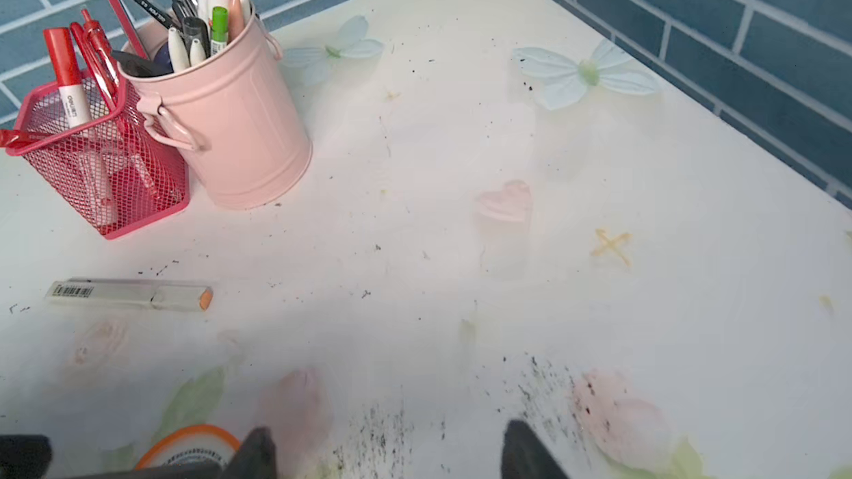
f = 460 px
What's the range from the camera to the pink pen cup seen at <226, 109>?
Roughly 300 millimeters
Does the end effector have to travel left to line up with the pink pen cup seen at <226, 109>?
Yes
